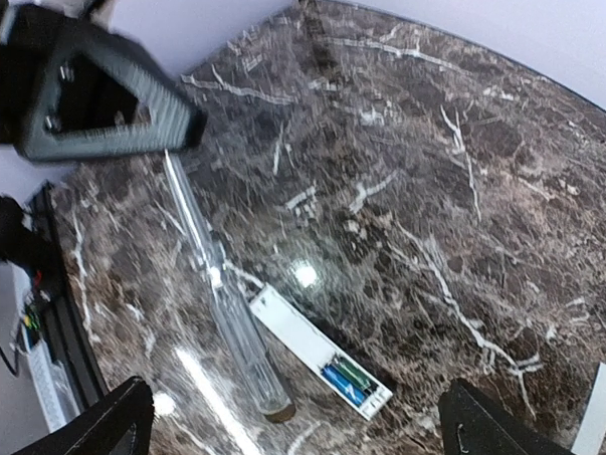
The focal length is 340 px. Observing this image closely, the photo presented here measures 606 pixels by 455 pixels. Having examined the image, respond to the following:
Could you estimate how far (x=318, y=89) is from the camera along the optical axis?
1.549 feet

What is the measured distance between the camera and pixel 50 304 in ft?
1.336

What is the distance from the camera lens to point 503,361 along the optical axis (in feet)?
0.814

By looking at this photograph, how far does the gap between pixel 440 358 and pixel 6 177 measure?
0.789 meters

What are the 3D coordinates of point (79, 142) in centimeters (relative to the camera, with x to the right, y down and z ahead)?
(-8.8, -3.4, 11.3)

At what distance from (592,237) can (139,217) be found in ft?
1.817

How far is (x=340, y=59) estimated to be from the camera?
0.499 metres

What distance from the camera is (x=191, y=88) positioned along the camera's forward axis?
0.569 metres

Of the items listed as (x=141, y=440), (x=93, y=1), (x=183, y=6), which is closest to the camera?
(x=141, y=440)

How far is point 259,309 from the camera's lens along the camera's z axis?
30.6cm

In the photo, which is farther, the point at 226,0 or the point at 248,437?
the point at 226,0

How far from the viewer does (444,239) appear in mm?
317

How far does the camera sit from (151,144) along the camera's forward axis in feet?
0.370

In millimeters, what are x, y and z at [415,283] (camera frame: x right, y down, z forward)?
(104, 52, 305)

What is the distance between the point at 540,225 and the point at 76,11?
401 millimetres

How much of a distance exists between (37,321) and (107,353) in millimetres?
172

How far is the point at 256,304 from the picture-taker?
1.016ft

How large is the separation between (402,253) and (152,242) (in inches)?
11.86

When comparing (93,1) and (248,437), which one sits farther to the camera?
(248,437)

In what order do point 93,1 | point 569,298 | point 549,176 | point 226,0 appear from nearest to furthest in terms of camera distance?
point 93,1, point 569,298, point 549,176, point 226,0

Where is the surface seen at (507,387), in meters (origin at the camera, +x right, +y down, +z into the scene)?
(0.174, 0.135, 0.236)

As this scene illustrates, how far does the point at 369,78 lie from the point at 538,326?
38.5 centimetres

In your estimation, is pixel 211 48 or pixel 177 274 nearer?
pixel 177 274
